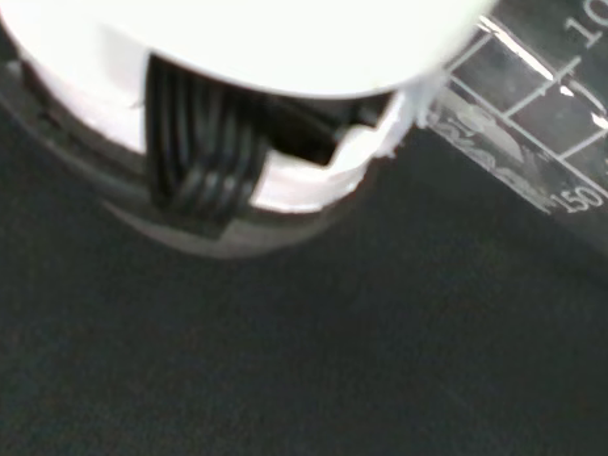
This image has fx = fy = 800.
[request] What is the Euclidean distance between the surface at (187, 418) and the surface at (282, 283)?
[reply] 52 mm
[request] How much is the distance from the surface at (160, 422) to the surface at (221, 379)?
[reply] 22 mm
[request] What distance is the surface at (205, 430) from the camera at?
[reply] 256 mm
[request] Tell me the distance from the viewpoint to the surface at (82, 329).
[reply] 245 mm
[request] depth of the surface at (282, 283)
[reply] 263 mm
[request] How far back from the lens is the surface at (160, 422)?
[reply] 252 mm
